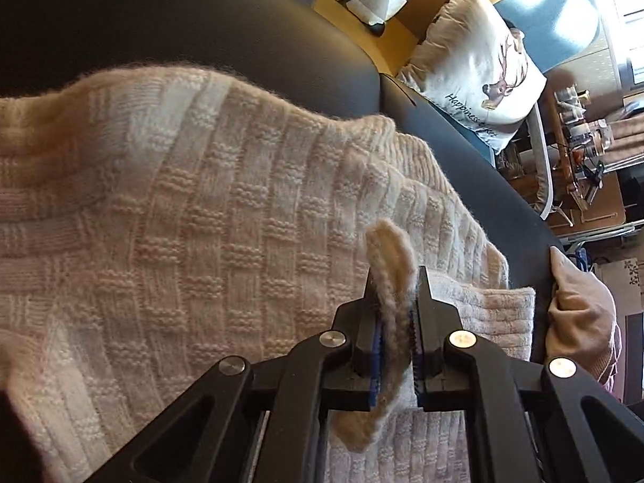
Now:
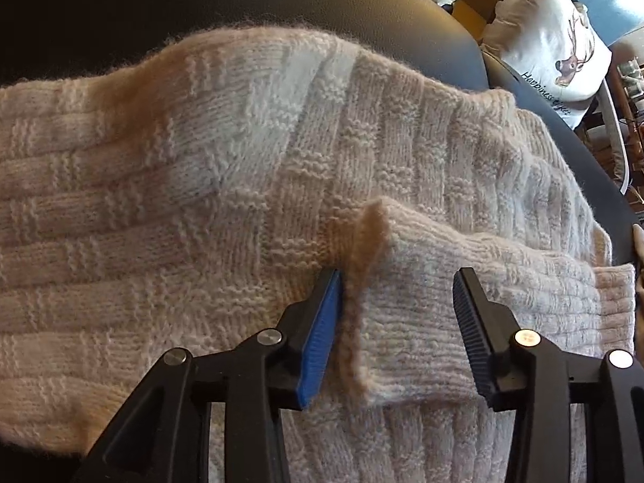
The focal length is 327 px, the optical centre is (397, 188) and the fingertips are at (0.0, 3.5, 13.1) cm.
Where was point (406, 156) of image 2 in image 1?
[263, 176]
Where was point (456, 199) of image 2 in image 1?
[309, 216]
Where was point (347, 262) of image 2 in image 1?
[202, 261]
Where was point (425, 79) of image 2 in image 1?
[291, 107]
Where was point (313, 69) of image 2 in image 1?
[187, 101]
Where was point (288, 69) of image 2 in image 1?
[164, 102]
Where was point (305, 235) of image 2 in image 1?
[168, 235]
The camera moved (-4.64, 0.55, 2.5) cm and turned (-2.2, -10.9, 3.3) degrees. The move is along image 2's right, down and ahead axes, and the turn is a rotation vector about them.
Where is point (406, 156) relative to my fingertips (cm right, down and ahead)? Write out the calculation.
In image 1: (263, 176)
Lens distortion: too large to triangulate
Depth ≈ 15.8 cm
Right of the camera = (x - centre x) · depth / focal length = (406 - 397) · 15.8 / 327 = 0.4 cm
Down from the camera = (y - centre y) · depth / focal length = (156 - 188) · 15.8 / 327 = -1.5 cm
Offset = (right, down, depth) - fingertips = (0.4, -1.5, 15.8) - (0.0, 3.5, 13.1) = (0.4, -5.0, 2.7) cm
If I closed now, would that point be between the fingertips? no
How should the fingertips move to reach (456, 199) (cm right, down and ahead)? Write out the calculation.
In image 1: (309, 216)
Lens distortion: small
Without the rotation = (309, 216) rotated by (2.2, 10.9, -3.3) degrees = (375, 206)
Shift in x = 375 - 456 = -81 px
Pixels from centre = 375 - 397 = -22 px
Depth = (focal length · move right - pixels from centre · move ahead) / shift = (327 · (-4.64) - (-22) · 2.5) / (-81) = (-1517.28 - (-55)) / (-81) = -1462.28 / (-81) = 18.1 cm
Right of the camera = (x - centre x) · depth / focal length = (456 - 397) · 18.1 / 327 = 3.3 cm
Down from the camera = (y - centre y) · depth / focal length = (199 - 188) · 18.1 / 327 = 0.6 cm
Offset = (right, down, depth) - fingertips = (3.3, 0.6, 18.1) - (0.0, 3.5, 13.1) = (3.3, -2.9, 5.0) cm
If I closed now, would that point be between the fingertips? no
